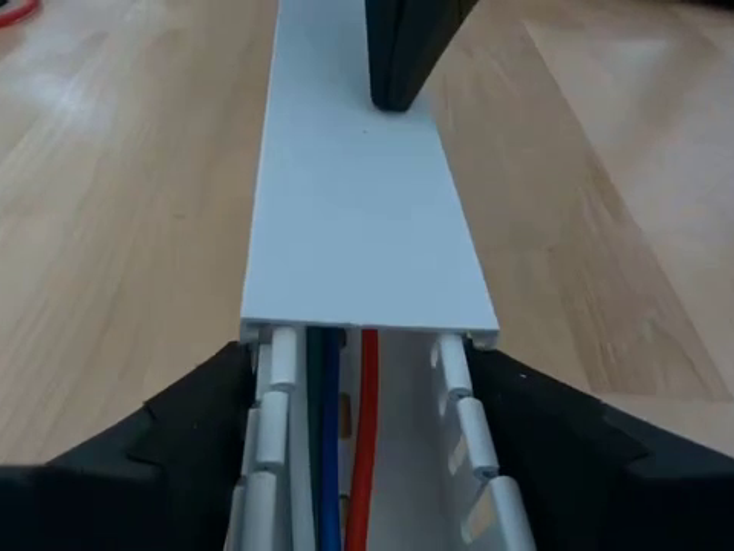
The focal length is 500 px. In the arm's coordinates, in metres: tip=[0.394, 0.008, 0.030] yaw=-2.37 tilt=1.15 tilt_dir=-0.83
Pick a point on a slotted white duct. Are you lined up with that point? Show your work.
Slotted white duct: at (416, 444)
Going straight down, the gripper lands at: (363, 366)
Error right in the image ≈ 0.018 m
Error up in the image ≈ -0.002 m
Image right, in the arm's axes = (cos(yaw), sin(yaw)) = (cos(-2.37), sin(-2.37)) = (-0.717, -0.697)
Image up, in the arm's axes = (-sin(yaw), cos(yaw)) = (0.697, -0.717)
Move = error right * image right + error up * image up = 0.018 * (-0.717, -0.697) + (-0.002) * (0.697, -0.717) = (-0.014, -0.011) m
New position = tip + move = (0.394, 0.008) + (-0.014, -0.011) = (0.380, -0.003) m
Distance to move = sqrt((-0.014)^2 + (-0.011)^2) = 0.018 m
Lined up (within 0.02 m)? 0.018 < 0.02, so yes
